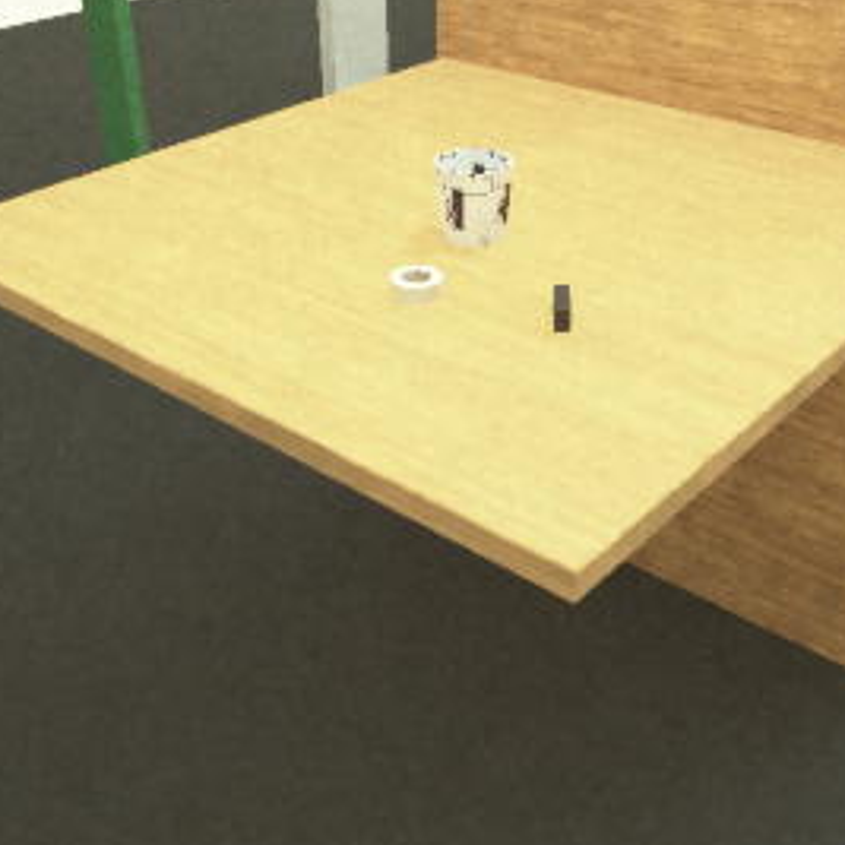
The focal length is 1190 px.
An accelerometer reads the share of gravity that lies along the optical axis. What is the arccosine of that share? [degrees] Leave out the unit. 58
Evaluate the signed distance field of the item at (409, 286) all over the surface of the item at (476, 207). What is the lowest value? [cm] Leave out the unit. 9.6
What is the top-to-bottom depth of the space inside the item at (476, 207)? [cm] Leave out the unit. 8.2
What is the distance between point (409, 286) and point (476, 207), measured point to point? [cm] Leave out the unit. 15.1
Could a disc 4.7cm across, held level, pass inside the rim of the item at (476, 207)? Yes
